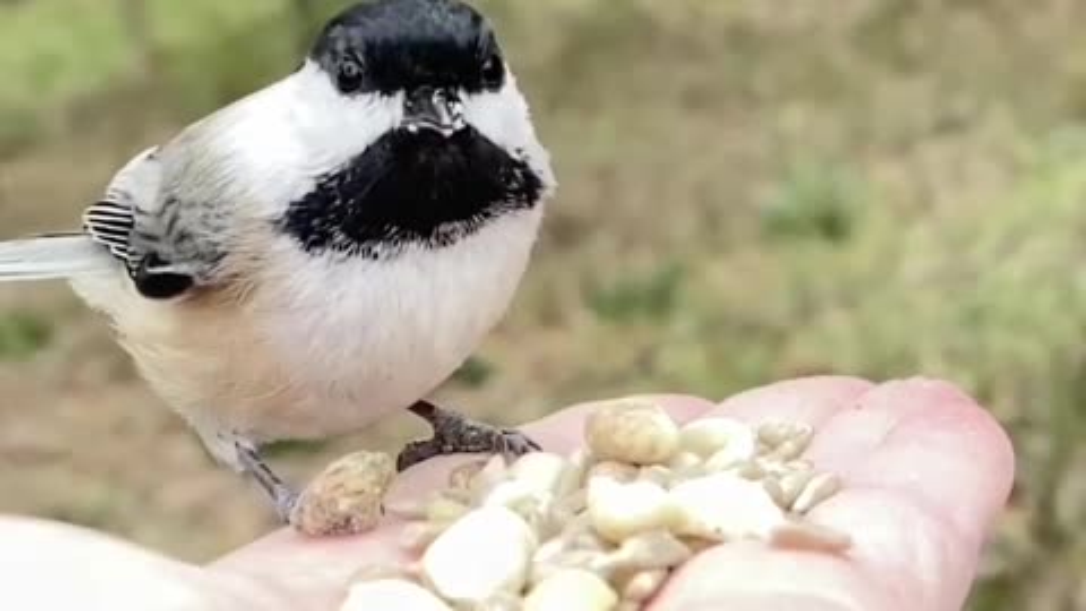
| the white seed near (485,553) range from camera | 0.42 metres |
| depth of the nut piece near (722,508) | 0.41 metres |
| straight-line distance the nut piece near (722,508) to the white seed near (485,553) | 0.03 metres |
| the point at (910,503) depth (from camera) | 0.40 metres |
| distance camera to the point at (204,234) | 0.45 metres |
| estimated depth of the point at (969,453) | 0.42 metres |
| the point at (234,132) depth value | 0.45 metres |
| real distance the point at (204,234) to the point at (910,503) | 0.11 metres |
